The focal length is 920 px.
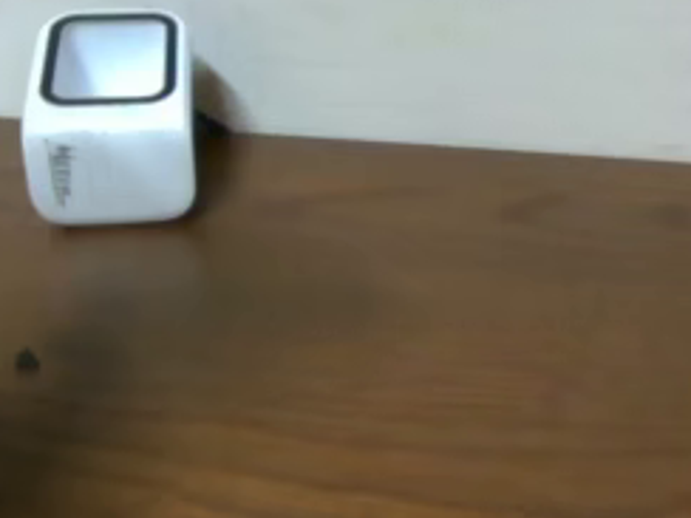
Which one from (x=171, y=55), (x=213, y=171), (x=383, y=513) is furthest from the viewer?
(x=213, y=171)

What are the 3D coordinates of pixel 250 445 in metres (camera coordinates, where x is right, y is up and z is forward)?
(-0.036, -0.073, 0.363)

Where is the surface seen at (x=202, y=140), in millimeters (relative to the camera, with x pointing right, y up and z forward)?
(-92, 78, 620)

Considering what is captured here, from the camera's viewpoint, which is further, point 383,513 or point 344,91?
point 344,91

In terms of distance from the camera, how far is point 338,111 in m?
0.61

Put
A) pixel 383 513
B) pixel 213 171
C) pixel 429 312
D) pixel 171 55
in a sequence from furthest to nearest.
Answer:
pixel 213 171, pixel 171 55, pixel 429 312, pixel 383 513

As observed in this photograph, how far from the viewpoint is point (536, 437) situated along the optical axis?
1.185 ft

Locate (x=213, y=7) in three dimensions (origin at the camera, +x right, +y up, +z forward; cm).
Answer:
(-8.1, 15.8, 59.0)

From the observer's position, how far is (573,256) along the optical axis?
0.48 meters

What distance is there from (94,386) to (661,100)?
374 mm

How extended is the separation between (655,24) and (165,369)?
0.35 metres

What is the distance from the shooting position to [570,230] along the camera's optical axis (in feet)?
1.66

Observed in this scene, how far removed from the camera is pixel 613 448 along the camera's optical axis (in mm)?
355

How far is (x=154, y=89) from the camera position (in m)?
0.51

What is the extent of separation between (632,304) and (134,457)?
0.24 metres

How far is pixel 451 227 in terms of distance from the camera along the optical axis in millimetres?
511

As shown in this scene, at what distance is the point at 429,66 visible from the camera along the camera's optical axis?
0.58 m

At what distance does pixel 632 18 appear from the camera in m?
0.54

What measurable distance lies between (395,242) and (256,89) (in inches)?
6.80

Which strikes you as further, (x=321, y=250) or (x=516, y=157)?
(x=516, y=157)

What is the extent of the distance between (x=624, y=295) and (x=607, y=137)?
16.3cm

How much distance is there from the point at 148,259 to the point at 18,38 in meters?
0.23
